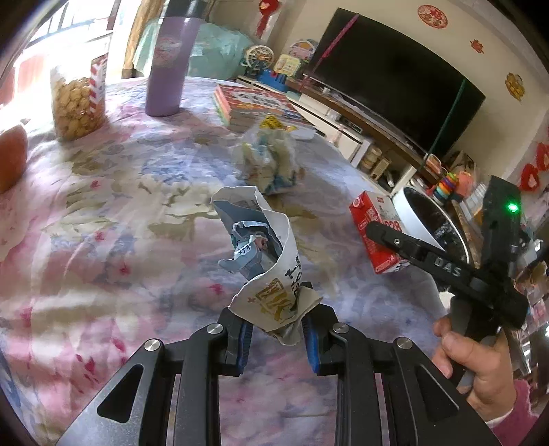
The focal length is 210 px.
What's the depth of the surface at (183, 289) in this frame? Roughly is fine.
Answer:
12 centimeters
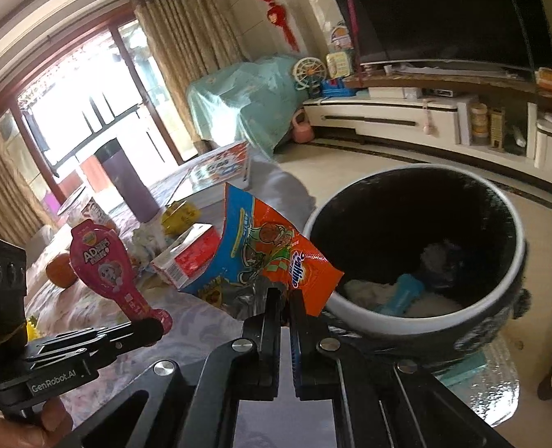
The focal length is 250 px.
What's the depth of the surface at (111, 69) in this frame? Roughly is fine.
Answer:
223 centimeters
